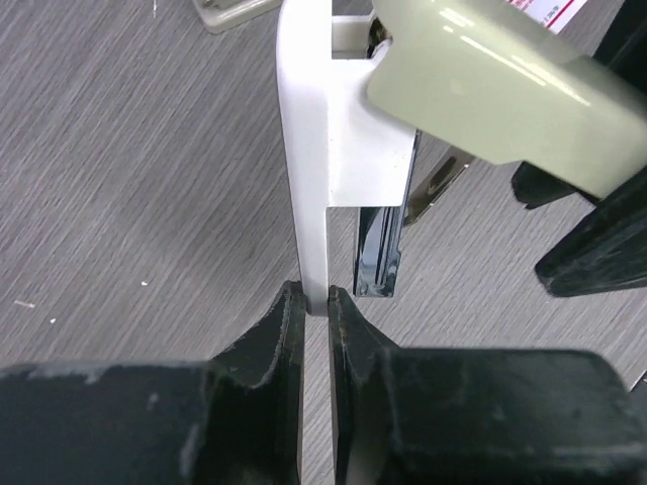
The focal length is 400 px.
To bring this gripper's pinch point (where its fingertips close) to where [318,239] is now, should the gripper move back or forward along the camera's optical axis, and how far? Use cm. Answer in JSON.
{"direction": "back", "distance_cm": 4.8}

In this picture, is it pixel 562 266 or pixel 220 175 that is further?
pixel 220 175

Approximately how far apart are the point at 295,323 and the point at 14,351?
0.209 metres

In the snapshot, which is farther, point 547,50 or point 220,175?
point 220,175

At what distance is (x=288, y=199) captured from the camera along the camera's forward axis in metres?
0.226

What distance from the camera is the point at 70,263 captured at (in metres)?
0.221

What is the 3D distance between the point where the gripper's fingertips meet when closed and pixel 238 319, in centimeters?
9.7

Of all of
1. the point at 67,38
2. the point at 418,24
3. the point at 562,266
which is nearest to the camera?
the point at 418,24

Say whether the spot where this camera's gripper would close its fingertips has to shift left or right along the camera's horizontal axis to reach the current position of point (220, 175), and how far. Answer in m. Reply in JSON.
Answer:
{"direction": "left", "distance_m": 0.055}

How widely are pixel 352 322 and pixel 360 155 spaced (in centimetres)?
4.3

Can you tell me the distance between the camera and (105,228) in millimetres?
220

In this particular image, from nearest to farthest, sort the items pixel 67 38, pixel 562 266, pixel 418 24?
pixel 418 24
pixel 562 266
pixel 67 38

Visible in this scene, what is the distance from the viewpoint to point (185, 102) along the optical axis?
0.714ft

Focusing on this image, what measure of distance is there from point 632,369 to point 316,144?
0.921 ft

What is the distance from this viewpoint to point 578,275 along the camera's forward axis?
9.7cm

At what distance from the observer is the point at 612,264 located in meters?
0.093

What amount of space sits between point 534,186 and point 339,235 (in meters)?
0.120

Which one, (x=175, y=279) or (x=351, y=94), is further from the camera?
(x=175, y=279)

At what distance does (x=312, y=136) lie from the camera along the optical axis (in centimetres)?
7.7

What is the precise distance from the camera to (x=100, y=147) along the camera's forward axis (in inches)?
8.52

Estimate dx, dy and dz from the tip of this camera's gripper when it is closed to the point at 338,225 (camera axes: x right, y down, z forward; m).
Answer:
(0.011, -0.029, 0.080)

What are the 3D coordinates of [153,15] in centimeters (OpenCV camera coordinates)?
(-9.3, -12.4, 21.3)

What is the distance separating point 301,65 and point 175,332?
7.77 inches

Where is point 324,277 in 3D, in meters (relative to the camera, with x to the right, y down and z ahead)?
(0.000, 0.009, 0.113)

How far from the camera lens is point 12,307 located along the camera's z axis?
220 millimetres

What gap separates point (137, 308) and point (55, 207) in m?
0.072

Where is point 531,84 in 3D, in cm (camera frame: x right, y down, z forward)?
(3.6, -2.8, 6.9)
